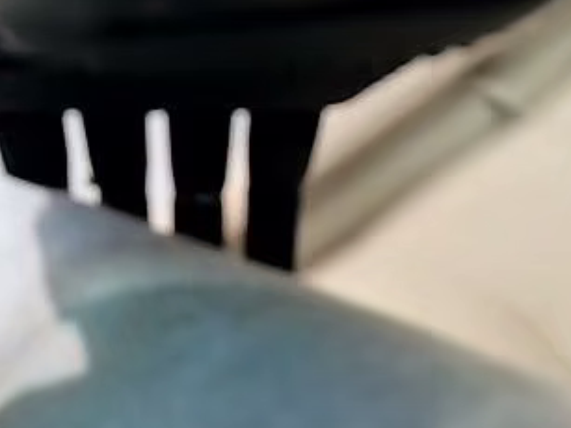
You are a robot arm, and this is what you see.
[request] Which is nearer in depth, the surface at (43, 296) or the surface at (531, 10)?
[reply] the surface at (531, 10)
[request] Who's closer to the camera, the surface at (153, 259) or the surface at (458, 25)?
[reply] the surface at (458, 25)
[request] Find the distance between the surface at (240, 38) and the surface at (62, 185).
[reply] 8.4 cm
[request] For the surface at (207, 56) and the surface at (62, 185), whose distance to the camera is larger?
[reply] the surface at (62, 185)
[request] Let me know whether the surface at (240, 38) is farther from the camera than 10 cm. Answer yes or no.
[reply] no
